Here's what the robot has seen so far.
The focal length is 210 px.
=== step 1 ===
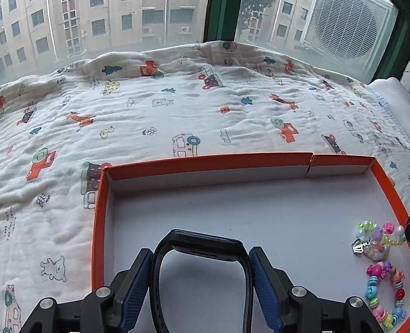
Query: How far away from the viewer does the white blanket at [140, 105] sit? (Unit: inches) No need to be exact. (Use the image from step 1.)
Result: 10 inches
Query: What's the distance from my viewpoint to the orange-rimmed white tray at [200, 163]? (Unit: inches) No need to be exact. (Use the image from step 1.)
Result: 6 inches
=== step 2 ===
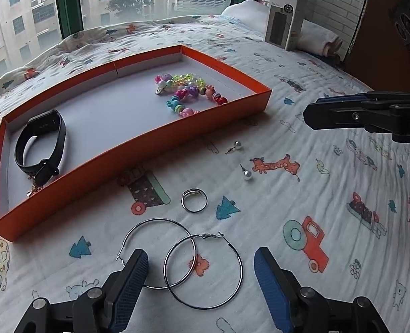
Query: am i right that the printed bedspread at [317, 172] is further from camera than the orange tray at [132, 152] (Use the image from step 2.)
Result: Yes
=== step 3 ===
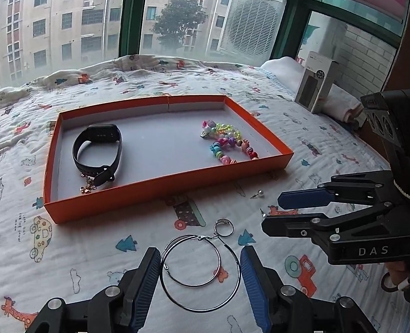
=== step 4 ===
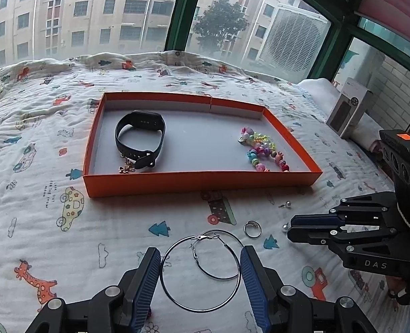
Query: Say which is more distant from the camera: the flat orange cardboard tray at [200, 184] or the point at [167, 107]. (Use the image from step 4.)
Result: The point at [167, 107]
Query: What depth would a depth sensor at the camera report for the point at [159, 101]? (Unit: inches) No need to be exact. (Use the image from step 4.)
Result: 13 inches
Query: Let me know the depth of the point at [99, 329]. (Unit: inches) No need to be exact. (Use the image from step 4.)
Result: 2 inches
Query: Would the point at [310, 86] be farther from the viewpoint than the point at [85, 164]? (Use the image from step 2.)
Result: Yes
